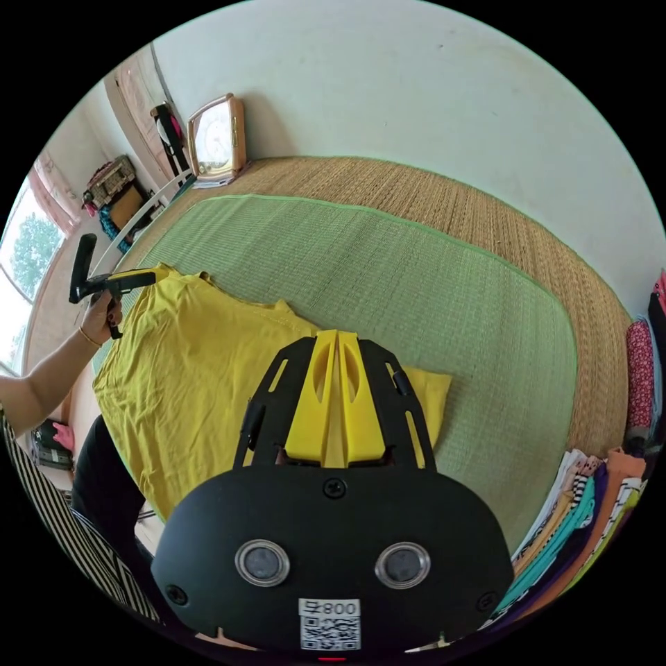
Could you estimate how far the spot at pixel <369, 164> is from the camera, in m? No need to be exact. The depth is 0.42 m.
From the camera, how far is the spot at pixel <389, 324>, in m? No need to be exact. Close to 0.26 m.
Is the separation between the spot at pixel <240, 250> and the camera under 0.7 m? yes
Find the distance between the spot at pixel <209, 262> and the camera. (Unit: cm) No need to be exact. Around 36 cm.
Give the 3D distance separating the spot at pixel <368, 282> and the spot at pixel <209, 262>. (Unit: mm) About 343 mm apart.
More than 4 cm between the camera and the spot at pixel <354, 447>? yes
